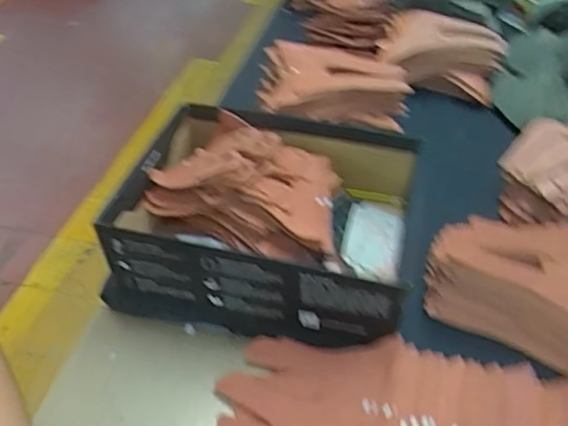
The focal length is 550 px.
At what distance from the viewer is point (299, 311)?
596 mm

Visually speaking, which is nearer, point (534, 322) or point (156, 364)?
point (534, 322)

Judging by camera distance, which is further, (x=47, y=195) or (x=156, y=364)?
(x=47, y=195)

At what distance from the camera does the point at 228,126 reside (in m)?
0.75

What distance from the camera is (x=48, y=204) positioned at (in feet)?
6.27

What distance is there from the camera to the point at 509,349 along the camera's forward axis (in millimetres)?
590

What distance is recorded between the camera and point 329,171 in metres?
0.74

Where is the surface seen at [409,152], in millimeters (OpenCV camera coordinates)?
(159, -77, 693)

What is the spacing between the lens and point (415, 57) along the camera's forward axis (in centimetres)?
93.9

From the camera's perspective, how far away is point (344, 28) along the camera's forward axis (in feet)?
3.49

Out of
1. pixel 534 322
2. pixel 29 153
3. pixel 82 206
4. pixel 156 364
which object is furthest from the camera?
pixel 29 153

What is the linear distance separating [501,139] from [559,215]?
0.23 m

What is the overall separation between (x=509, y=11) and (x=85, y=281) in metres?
1.34

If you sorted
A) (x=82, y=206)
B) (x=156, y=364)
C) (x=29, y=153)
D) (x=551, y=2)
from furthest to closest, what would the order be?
1. (x=29, y=153)
2. (x=82, y=206)
3. (x=551, y=2)
4. (x=156, y=364)

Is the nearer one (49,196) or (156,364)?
(156,364)

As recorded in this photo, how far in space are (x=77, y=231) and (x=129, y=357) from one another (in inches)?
48.71

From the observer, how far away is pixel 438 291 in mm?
618

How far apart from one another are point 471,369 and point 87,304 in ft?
4.28

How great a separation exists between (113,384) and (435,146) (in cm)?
59.4

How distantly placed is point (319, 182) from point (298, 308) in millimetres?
184

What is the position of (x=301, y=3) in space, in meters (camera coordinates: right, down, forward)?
(0.037, -0.446, 1.176)

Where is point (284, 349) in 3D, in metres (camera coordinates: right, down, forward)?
(0.001, 0.153, 0.620)

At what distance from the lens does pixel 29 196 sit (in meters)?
1.97
